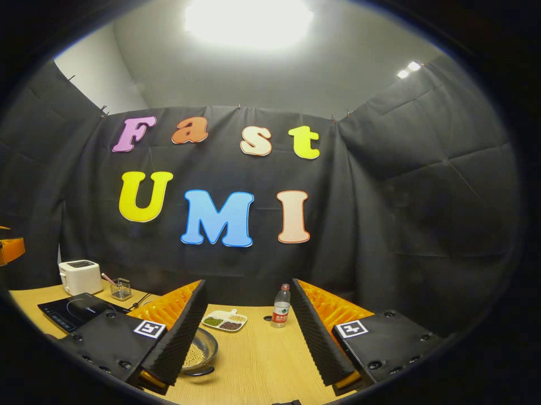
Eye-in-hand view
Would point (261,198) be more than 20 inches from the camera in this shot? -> yes
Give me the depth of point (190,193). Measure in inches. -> Maybe 34.1 inches.
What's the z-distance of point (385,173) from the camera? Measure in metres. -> Point (385,173) sits about 0.727 metres away.
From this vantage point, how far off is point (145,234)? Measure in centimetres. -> Point (145,234) sits about 77.7 centimetres away.
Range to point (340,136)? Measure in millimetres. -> It's about 1083 millimetres away.
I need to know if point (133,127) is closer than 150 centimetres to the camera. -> yes
